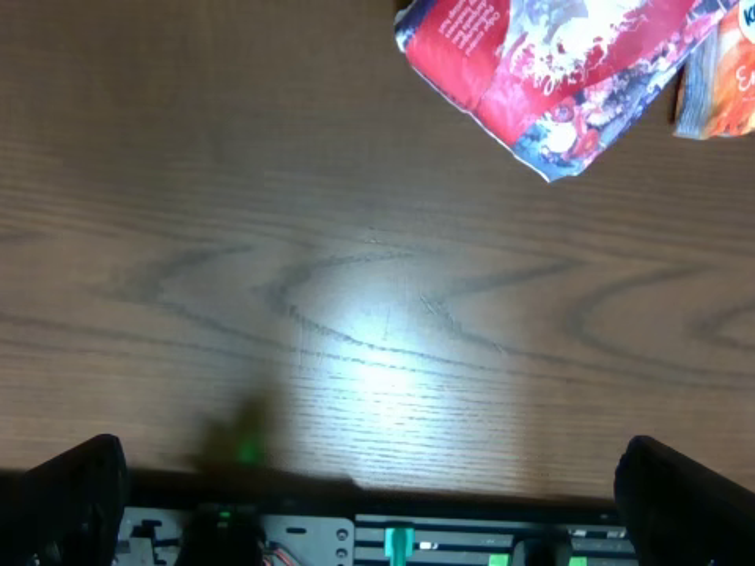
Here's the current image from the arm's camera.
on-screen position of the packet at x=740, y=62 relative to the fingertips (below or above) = above
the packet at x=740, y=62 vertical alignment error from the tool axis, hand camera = up by 6 cm
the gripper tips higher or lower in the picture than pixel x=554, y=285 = lower
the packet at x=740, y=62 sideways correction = right by 19 cm
